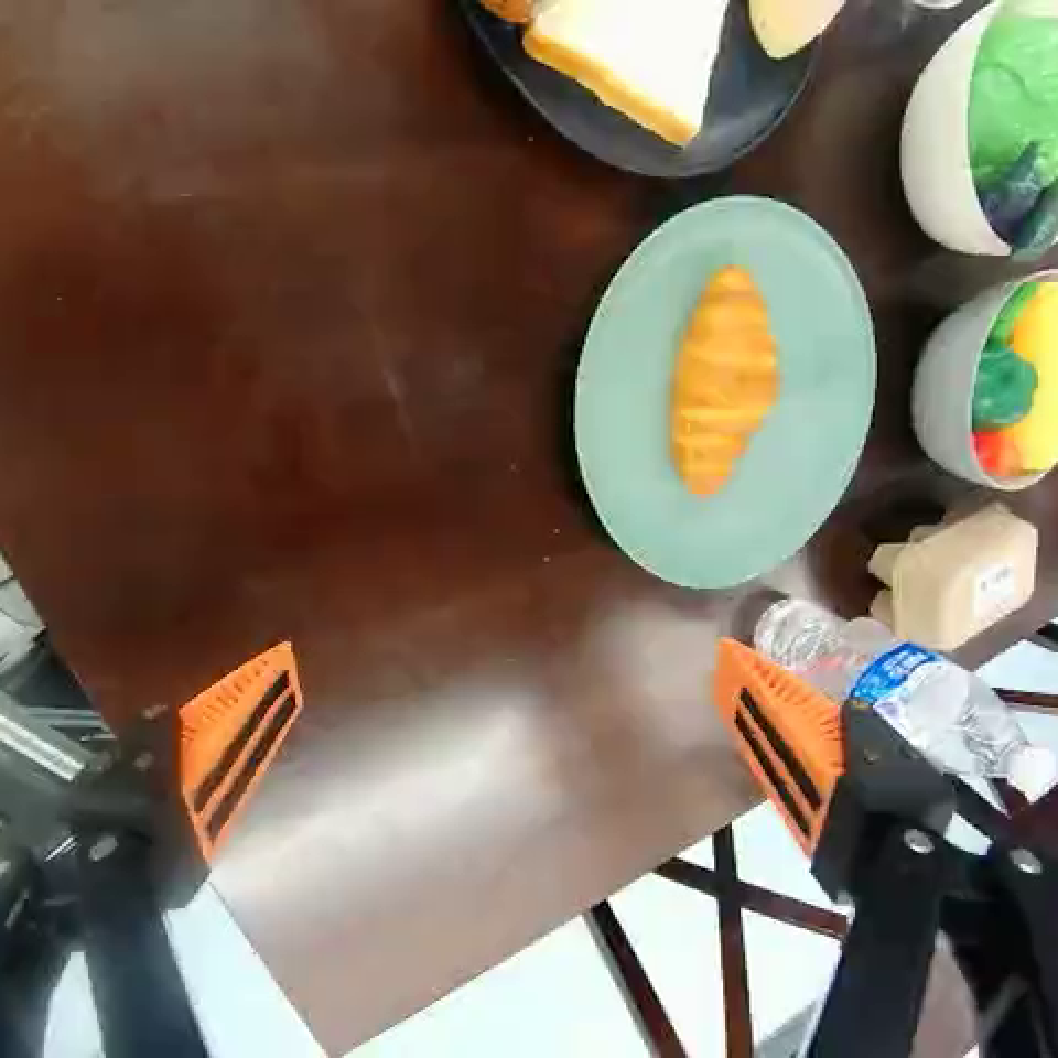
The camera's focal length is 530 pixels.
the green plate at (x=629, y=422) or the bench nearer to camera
the bench
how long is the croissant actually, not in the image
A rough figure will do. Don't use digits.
fourteen centimetres
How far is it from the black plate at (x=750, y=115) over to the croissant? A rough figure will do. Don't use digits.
seventeen centimetres
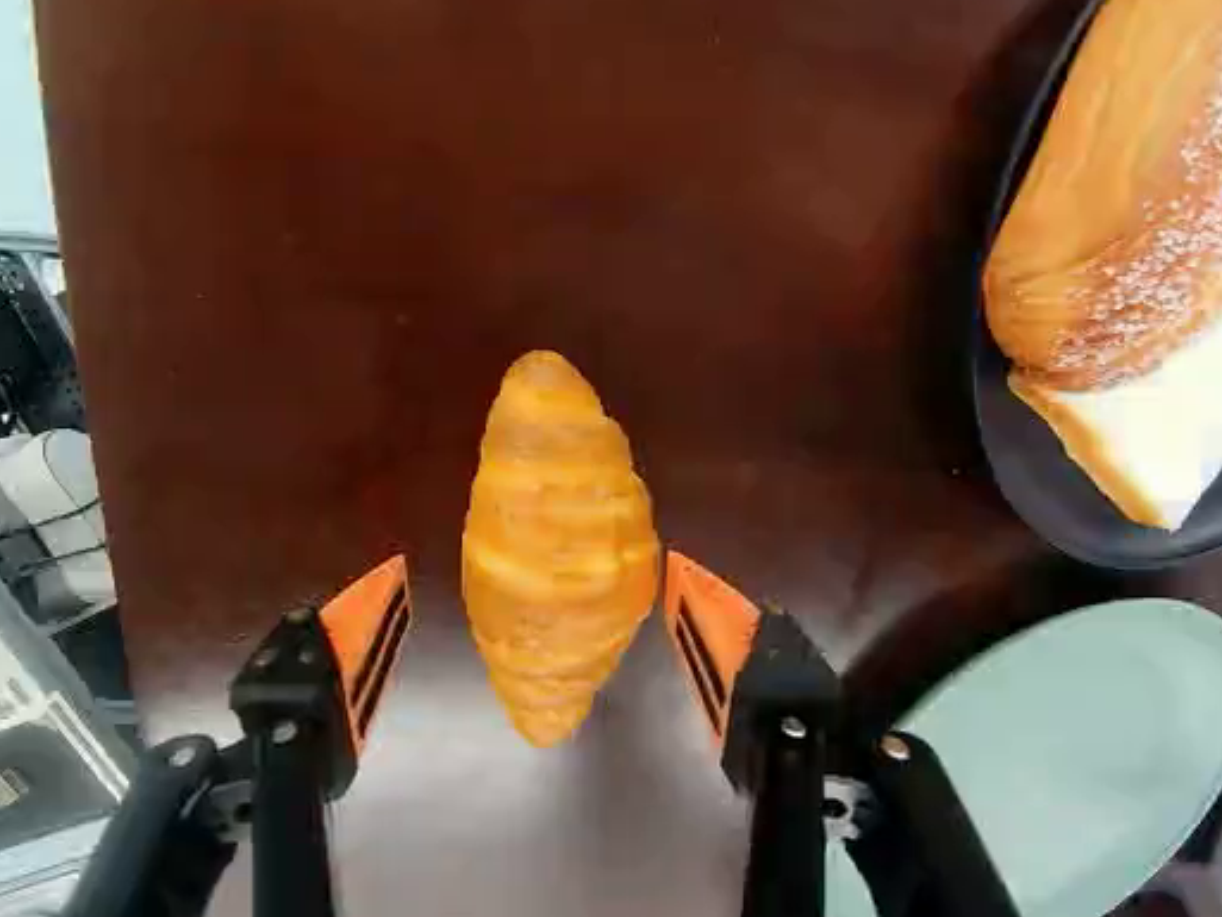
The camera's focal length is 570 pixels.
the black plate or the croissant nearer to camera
the croissant
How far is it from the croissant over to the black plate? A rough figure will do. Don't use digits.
twenty-three centimetres
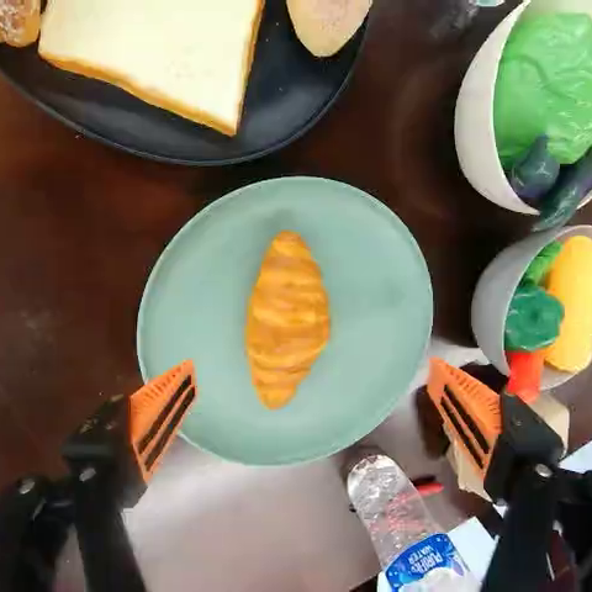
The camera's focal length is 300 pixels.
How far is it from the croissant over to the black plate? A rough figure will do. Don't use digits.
fourteen centimetres
